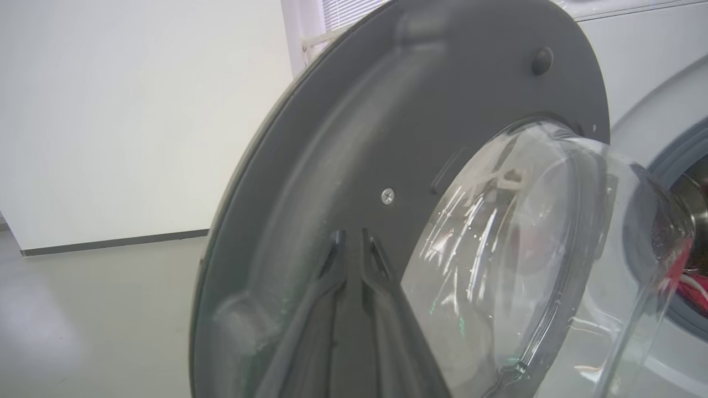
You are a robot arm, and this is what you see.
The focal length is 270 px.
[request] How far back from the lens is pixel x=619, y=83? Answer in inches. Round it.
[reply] 12 inches.
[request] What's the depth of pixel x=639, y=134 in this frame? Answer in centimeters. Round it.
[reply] 31 centimeters.
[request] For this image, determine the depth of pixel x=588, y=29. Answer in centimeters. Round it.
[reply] 31 centimeters.
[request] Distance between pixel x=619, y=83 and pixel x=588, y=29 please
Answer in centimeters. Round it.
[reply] 8 centimeters.
